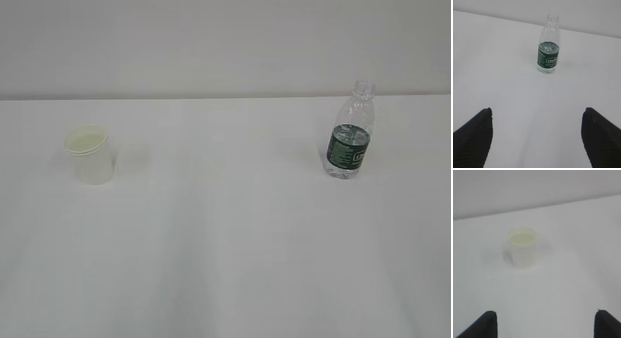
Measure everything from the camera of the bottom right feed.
how much distance between gripper fingers and the paper cup located at [523, 247]
(in mm) Leave out the unit. 373
